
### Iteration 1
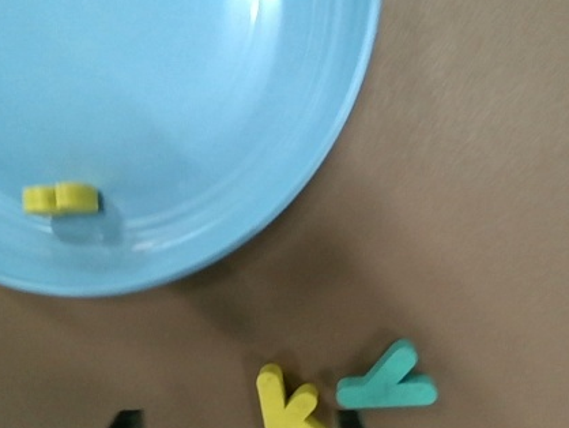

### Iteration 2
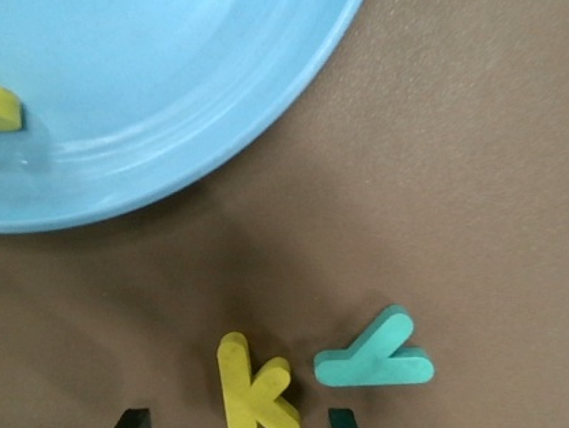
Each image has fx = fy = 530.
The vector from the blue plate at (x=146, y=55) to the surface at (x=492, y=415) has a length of 14.9 centimetres.
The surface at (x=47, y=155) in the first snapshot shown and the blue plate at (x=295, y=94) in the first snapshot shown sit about 9.2 centimetres from each other.
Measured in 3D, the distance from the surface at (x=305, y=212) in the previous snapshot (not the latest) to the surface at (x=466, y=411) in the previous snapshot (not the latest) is 9.3 centimetres.
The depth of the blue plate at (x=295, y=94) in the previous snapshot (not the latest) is 17.2 centimetres.
